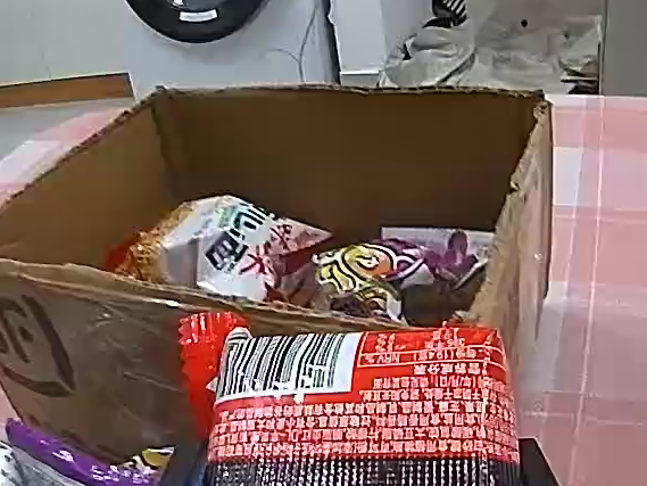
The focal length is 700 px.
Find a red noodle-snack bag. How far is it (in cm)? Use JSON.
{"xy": [365, 455], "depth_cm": 10.1}
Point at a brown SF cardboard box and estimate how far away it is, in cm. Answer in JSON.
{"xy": [81, 343], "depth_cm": 20.4}
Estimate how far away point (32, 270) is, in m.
0.200
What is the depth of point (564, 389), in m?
0.269
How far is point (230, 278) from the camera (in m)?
0.283
